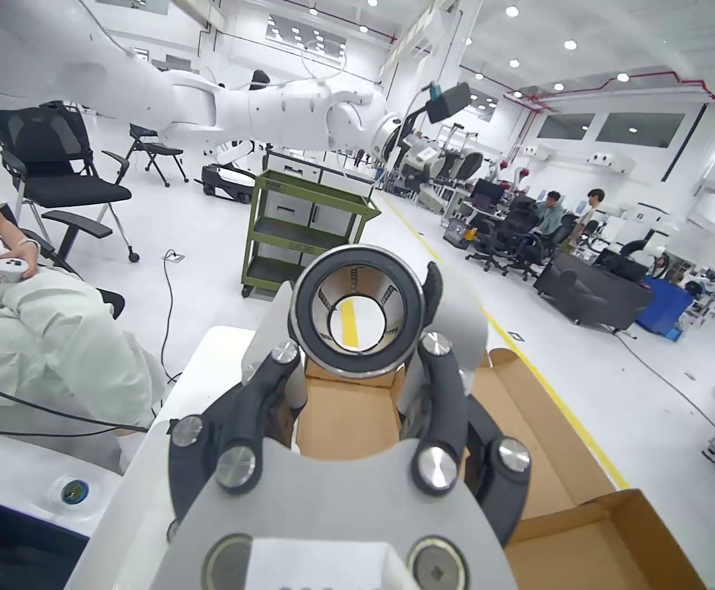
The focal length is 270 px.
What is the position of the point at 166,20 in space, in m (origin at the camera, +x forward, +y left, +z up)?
(4.572, 3.428, 4.974)

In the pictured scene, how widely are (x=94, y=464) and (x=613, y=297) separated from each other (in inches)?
145.33

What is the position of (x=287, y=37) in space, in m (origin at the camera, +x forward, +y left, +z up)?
(5.157, 1.226, 5.003)

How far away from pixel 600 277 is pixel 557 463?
9.682 feet

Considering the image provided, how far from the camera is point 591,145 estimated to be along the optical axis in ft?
15.018

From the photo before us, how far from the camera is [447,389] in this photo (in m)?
0.073

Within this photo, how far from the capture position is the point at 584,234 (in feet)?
9.597

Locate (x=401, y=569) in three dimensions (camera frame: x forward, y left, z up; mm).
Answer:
(42, -9, -50)

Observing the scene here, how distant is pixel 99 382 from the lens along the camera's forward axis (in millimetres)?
557

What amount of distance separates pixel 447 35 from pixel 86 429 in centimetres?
506.0

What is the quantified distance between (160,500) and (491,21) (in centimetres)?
600.6

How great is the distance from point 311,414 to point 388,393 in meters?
0.179

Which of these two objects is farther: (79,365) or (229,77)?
(229,77)

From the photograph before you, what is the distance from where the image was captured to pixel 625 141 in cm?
414.1

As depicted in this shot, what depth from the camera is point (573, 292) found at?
2.601 meters

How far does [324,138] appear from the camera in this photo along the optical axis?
0.479 meters

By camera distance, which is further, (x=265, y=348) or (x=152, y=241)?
(x=152, y=241)

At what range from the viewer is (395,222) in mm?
4075

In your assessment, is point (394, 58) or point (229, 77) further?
point (229, 77)

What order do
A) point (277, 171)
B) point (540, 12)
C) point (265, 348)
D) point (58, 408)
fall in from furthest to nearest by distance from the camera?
1. point (540, 12)
2. point (277, 171)
3. point (58, 408)
4. point (265, 348)

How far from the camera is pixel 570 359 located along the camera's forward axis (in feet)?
6.748

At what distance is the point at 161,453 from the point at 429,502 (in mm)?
494

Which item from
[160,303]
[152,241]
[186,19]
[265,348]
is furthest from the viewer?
[186,19]
